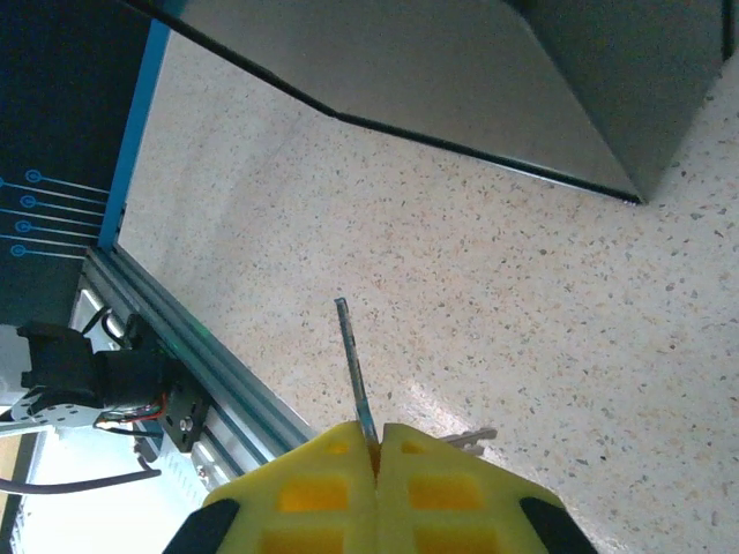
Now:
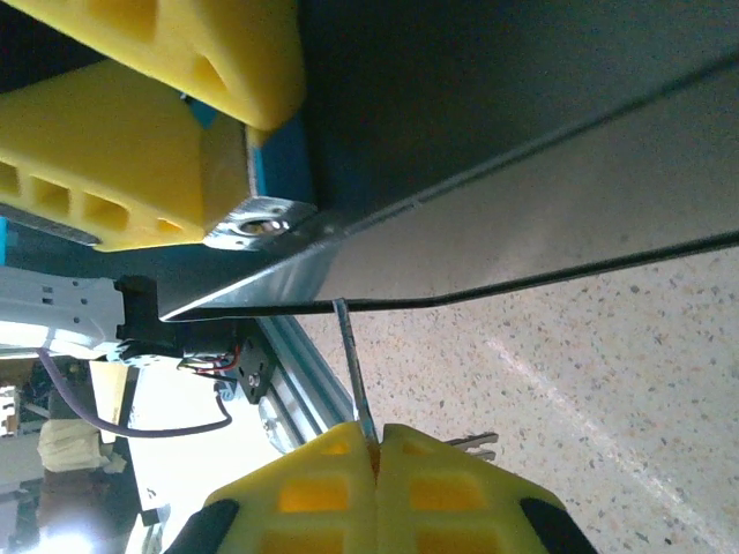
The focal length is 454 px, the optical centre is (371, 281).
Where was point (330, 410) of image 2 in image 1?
[274, 439]
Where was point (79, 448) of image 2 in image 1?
out of view
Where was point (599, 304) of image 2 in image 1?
[517, 270]
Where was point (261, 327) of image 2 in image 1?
[188, 366]
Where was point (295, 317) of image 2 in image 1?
[228, 350]
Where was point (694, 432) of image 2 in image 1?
[607, 357]
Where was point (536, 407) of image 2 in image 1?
[477, 373]
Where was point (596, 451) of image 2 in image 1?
[534, 398]
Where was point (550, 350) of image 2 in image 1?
[482, 319]
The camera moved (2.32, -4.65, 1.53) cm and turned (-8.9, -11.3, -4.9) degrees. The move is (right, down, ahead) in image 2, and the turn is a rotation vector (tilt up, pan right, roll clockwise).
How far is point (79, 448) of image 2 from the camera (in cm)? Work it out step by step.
Match in image 1: out of view, so can't triangulate
Depth ≈ 292.6 cm
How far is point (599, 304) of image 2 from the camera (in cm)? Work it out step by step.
Match in image 1: (517, 270)
Lens distortion: small
Without the rotation = (517, 270) rotated by (8.9, 11.3, 4.9) degrees = (631, 212)
Parallax in y = 212 - 304 = -92 px
Pixels from centre = 212 - 281 = -69 px
Depth = (focal length × move down - pixels from centre × move ahead) / parallax = (454 × (-4.65) - (-69) × 1.53) / (-92) = (-2111.1 - (-105.57)) / (-92) = -2005.53 / (-92) = 21.8 cm
